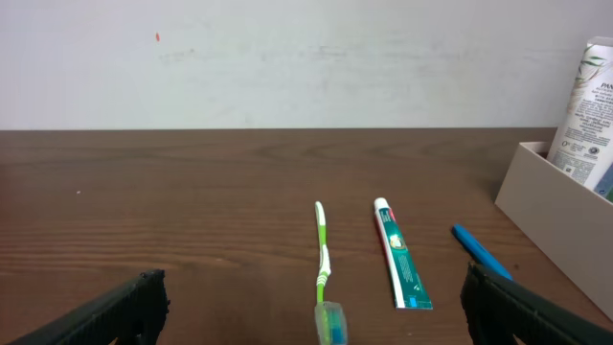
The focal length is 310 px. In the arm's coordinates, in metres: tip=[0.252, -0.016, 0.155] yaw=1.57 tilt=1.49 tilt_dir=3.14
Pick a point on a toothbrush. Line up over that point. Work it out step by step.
Toothbrush: at (330, 322)
Where the gripper would land: below the image
Error right in the image ~ 0.027 m
Error up in the image ~ 0.091 m
Image right, in the arm's axes = (cos(yaw), sin(yaw)) = (cos(1.57), sin(1.57)) = (0.001, 1.000)
Image up, in the arm's axes = (-sin(yaw), cos(yaw)) = (-1.000, 0.001)
Move = error right * image right + error up * image up = 0.027 * (0.001, 1.000) + 0.091 * (-1.000, 0.001) = (-0.091, 0.027) m
Target = tip + move = (0.252, -0.016) + (-0.091, 0.027) = (0.161, 0.011) m
Distance to move = sqrt((-0.091)**2 + 0.027**2) = 0.095 m
Lined up to begin with (within 0.02 m)? 0.095 >= 0.02, so no
